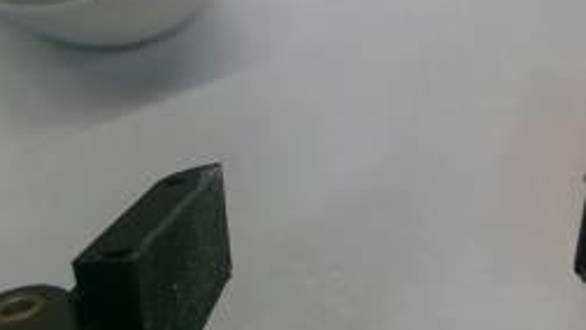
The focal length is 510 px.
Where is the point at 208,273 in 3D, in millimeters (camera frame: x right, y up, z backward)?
(-16, -21, -101)

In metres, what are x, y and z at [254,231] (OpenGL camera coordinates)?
(-0.013, -0.023, -0.179)

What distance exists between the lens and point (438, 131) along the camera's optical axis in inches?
8.09

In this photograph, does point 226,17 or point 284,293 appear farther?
point 226,17

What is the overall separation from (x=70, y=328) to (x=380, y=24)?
0.650ft

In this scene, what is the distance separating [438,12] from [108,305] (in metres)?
0.21

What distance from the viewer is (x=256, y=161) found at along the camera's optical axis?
193mm

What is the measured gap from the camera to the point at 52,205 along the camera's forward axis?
0.18m

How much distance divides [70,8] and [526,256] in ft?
0.58

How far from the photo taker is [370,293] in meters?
0.17

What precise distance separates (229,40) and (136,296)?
6.45 inches

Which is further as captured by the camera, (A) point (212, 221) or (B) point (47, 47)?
(B) point (47, 47)

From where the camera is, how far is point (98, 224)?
0.582 feet

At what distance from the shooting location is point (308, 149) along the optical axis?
0.20 metres

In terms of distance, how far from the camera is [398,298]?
16.8 centimetres

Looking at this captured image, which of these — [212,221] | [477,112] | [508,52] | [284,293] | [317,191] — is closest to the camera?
[212,221]

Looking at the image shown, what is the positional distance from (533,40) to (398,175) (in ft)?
0.36

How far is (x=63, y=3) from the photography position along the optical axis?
0.17 m

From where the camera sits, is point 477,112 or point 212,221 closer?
point 212,221

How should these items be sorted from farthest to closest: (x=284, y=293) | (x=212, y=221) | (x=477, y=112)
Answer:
(x=477, y=112)
(x=284, y=293)
(x=212, y=221)

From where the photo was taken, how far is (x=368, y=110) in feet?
0.68

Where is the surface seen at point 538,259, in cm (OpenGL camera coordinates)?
(9.3, -3.6, -17.8)

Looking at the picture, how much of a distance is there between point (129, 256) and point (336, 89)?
15.1cm
